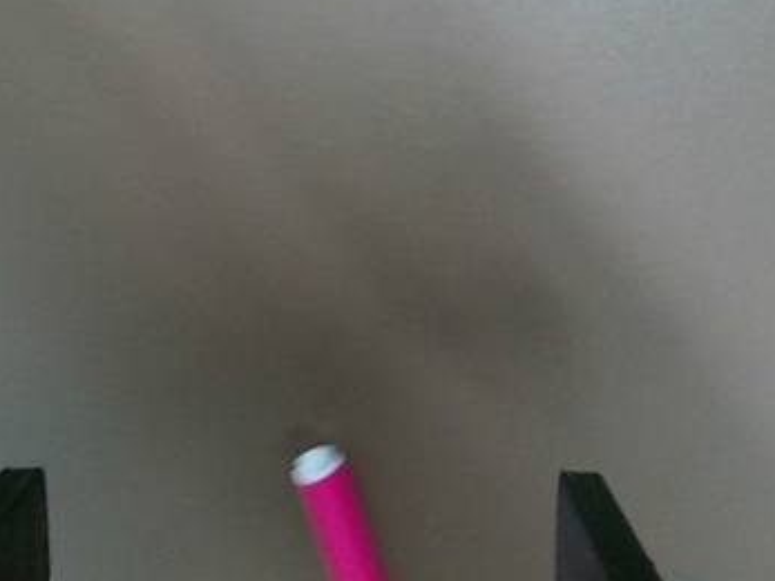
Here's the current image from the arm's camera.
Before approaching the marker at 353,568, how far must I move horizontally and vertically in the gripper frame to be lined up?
right by 0.8 centimetres and down by 8.3 centimetres

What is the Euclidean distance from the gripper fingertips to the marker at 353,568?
approximately 14.3 centimetres

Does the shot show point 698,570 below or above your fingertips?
below

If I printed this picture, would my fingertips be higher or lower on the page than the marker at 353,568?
higher

